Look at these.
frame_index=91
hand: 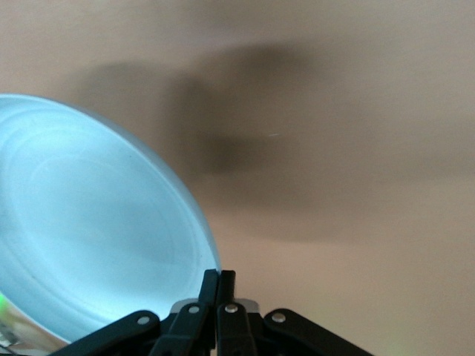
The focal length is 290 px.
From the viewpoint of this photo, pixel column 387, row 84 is 8.3 in away.
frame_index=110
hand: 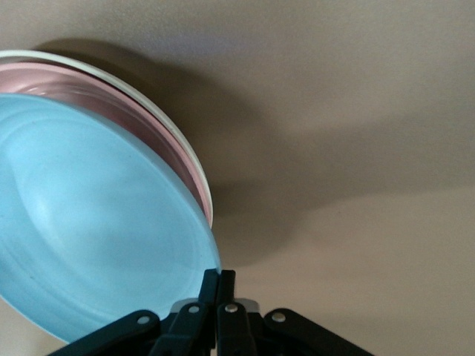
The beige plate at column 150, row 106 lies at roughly 6.2 in from the camera.
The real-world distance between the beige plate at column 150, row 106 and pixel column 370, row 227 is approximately 6.9 in.
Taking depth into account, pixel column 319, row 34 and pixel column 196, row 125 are 3.5 in apart.
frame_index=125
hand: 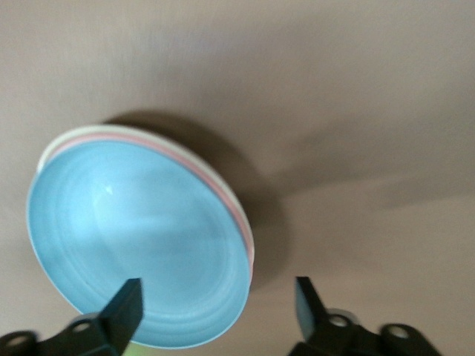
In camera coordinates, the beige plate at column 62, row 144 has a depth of 8.3 in.
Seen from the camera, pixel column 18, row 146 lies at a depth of 10.3 in.
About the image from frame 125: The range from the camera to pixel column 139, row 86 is 7.9 in.
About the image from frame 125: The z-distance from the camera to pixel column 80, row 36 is 7.6 in.
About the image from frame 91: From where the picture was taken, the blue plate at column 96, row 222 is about 7.6 in away.
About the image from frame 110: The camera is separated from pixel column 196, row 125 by 7.4 in.
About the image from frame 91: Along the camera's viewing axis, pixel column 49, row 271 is 8.3 in out.
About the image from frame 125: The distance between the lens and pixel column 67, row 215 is 9.6 in.
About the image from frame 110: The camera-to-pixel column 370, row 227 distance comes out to 8.5 in.
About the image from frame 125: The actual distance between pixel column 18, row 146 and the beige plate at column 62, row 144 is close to 3.5 in.
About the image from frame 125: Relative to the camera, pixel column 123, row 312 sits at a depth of 4.9 in.
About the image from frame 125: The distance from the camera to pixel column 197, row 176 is 7.6 in.
